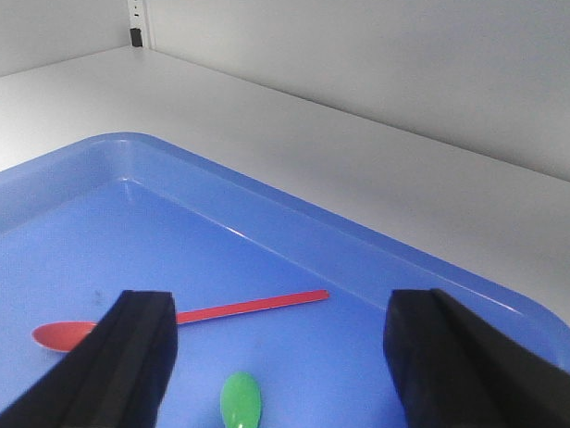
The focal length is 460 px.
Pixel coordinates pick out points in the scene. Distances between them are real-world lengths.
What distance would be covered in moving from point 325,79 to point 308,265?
0.266m

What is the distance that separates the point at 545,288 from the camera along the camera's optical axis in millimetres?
277

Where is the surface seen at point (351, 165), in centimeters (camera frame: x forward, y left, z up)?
(38.9, -5.6, 4.1)

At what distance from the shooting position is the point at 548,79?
35.7 cm

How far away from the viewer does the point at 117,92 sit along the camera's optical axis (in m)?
0.507

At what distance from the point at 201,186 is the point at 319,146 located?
14.3 cm

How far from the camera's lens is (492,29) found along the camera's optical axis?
0.364 meters

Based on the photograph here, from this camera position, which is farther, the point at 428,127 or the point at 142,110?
the point at 142,110

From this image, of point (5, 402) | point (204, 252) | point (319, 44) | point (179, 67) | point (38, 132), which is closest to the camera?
point (5, 402)

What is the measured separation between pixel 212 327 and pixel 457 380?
17.5cm

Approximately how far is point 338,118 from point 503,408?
41.7 cm

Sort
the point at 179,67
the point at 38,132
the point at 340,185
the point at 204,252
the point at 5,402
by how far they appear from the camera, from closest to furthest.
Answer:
the point at 5,402 < the point at 204,252 < the point at 340,185 < the point at 38,132 < the point at 179,67

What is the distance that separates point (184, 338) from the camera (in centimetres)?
23.3

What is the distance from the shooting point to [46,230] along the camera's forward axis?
29.1 cm

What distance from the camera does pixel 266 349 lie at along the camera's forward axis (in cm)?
23.0

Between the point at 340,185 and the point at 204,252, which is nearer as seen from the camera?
the point at 204,252

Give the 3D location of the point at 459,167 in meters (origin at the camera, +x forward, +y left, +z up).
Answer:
(0.396, -0.150, 0.040)

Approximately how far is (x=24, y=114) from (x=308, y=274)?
0.346m

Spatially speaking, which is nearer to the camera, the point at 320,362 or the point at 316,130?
the point at 320,362

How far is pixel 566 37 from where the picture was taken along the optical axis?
0.337 m

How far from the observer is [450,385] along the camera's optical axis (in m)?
0.079

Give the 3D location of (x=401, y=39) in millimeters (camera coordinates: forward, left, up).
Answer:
(412, -105, 158)

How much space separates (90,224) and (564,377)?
0.932 ft
